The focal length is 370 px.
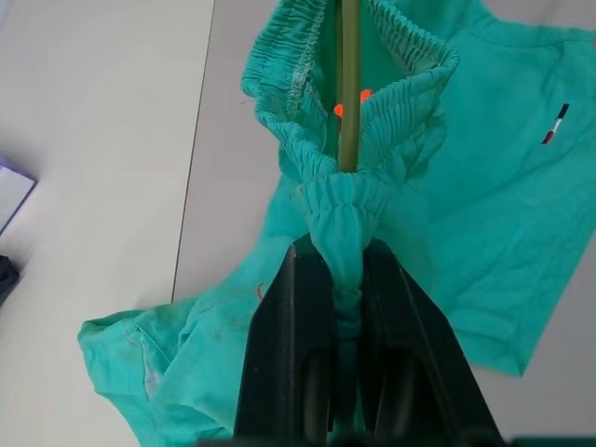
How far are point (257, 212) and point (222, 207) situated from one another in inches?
1.36

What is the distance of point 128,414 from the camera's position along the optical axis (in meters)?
0.244

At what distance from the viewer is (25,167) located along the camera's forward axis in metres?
0.422

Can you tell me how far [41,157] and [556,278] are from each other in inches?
19.91

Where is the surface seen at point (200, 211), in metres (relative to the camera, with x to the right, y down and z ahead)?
(-0.084, -0.010, 0.315)

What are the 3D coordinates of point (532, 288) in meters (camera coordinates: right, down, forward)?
(0.137, 0.038, 0.213)

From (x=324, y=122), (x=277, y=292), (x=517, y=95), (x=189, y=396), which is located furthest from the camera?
(x=517, y=95)

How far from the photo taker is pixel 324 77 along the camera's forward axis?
12.2 centimetres

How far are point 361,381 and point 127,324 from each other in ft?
0.735

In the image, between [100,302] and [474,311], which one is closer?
[474,311]

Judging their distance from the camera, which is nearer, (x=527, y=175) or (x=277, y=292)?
(x=277, y=292)

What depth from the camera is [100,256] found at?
1.105ft

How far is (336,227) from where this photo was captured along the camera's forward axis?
0.072 meters

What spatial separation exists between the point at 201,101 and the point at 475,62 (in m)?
0.247

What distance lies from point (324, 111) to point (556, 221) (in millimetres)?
184

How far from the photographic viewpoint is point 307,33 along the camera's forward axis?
120 millimetres

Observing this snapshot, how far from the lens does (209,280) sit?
28.9 cm

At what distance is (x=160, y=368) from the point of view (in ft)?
0.754

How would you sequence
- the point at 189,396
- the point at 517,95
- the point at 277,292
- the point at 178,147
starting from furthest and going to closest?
the point at 178,147 → the point at 517,95 → the point at 189,396 → the point at 277,292

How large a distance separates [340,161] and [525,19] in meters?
0.299

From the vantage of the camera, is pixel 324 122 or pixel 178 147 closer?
pixel 324 122

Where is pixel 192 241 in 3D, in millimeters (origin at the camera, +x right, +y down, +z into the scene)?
(-89, 15, 307)

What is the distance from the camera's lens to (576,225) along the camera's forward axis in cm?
21.7
